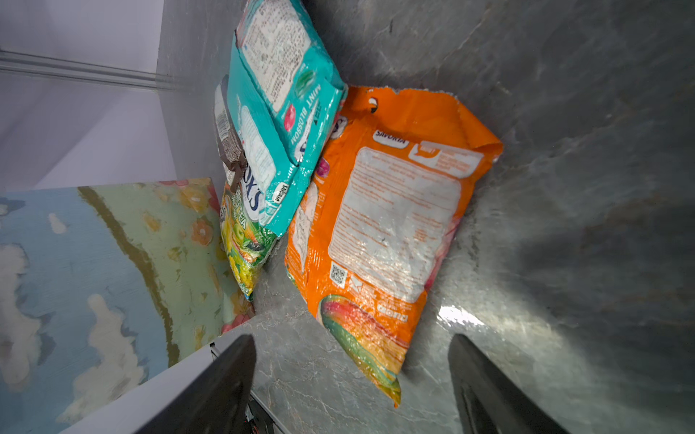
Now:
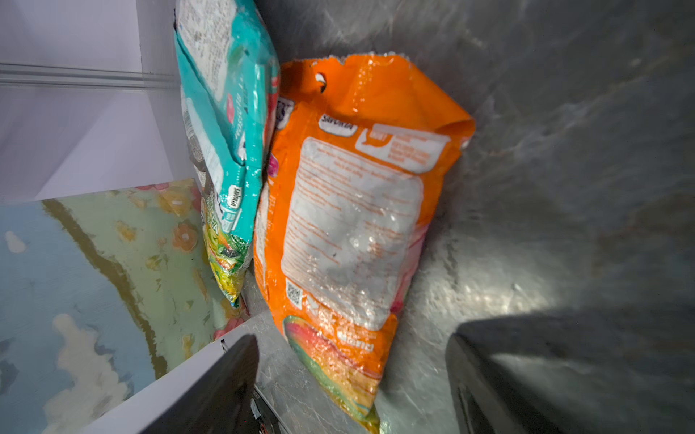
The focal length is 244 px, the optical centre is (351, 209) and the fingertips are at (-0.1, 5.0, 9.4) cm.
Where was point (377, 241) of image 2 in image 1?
[422, 228]
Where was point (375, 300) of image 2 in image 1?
[414, 276]
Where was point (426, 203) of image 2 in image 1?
[462, 201]
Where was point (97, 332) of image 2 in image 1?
[123, 314]
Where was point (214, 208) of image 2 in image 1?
[243, 204]
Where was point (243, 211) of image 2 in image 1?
[283, 206]
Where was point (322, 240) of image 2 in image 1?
[373, 228]
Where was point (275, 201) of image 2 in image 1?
[325, 197]
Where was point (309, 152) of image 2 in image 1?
[364, 158]
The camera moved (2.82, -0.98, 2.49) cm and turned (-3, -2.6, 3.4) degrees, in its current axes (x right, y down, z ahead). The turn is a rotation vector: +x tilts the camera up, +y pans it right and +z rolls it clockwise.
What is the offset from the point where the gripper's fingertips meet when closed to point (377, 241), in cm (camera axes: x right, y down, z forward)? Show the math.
Match in image 1: (422, 228)
Lens distortion: small
Corrected for the turn = (422, 228) rotated by (3, 2.6, -3.4) degrees = (435, 211)
Shift in x = 435 − 377 = 58 px
Pixels from centre = 435 − 351 = 84 px
Depth = (focal length × move right − pixels from centre × move ahead) ÷ shift = (244 × 2.82 − 84 × 2.49) ÷ 58 = (688.08 − 209.16) ÷ 58 = 478.92 ÷ 58 = 8.3 cm
Right of the camera = (x − centre x) × depth ÷ focal length = (377 − 351) × 8.3 ÷ 244 = 0.9 cm
Down from the camera = (y − centre y) × depth ÷ focal length = (241 − 209) × 8.3 ÷ 244 = 1.1 cm
From the fingertips = (right, down, depth) − fingertips = (0.9, 1.1, 8.3) − (-0.1, 5.0, 9.4) = (1.0, -3.9, -1.1) cm
Would closing now pinch that exact spot? no
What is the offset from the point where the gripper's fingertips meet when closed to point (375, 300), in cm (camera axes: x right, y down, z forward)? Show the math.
Match in image 1: (414, 276)
Lens distortion: small
Corrected for the turn = (414, 276) rotated by (3, 2.6, -3.4) degrees = (429, 259)
Shift in x = 429 − 375 = 54 px
Pixels from centre = 429 − 351 = 78 px
Depth = (focal length × move right − pixels from centre × move ahead) ÷ shift = (244 × 2.82 − 78 × 2.49) ÷ 54 = (688.08 − 194.22) ÷ 54 = 493.86 ÷ 54 = 9.1 cm
Right of the camera ≈ 0.9 cm
Down from the camera ≈ 3.2 cm
From the fingertips = (right, down, depth) − fingertips = (0.9, 3.2, 9.1) − (-0.1, 5.0, 9.4) = (1.0, -1.8, -0.3) cm
Would closing now pinch that exact spot? maybe
